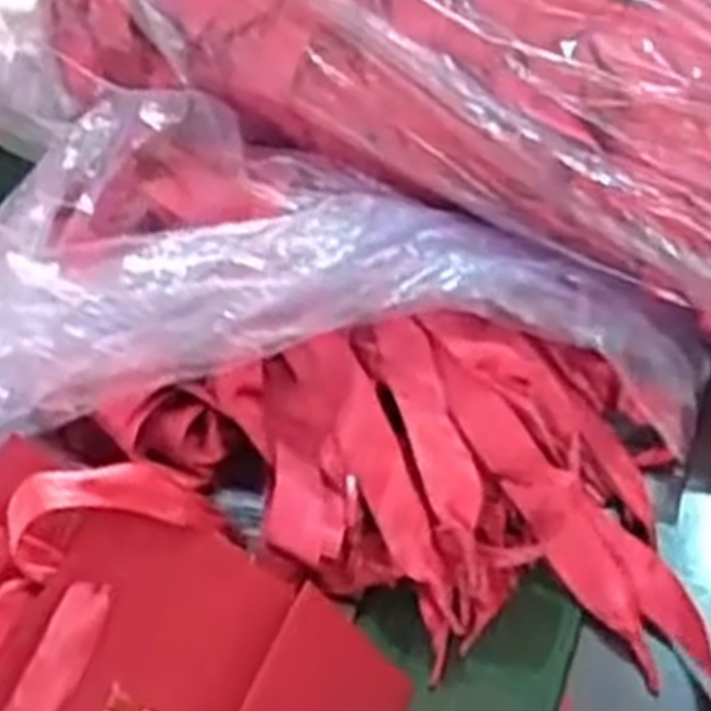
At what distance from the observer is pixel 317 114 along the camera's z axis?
55.2 centimetres

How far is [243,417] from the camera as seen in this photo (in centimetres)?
50.5

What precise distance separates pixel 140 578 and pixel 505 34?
26.8 cm

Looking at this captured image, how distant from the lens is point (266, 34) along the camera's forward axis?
1.871ft

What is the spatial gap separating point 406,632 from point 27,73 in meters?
0.336

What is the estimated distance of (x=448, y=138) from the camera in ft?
1.739

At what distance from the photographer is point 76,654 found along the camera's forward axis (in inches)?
15.52

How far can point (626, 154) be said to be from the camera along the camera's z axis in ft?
1.595

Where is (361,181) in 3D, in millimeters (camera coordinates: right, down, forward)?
(3, -78, 553)

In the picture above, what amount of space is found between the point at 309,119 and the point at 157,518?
215mm

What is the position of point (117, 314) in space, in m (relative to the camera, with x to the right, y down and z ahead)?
(-0.086, -0.016, 0.472)

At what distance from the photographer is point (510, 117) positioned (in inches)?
19.92

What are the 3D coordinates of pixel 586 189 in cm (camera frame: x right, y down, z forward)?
(9.4, -6.8, 49.6)

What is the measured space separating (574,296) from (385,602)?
0.141m

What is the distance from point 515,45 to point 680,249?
0.112m

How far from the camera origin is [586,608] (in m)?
0.476

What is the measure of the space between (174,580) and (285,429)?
10.6 centimetres

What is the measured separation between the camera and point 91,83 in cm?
62.6
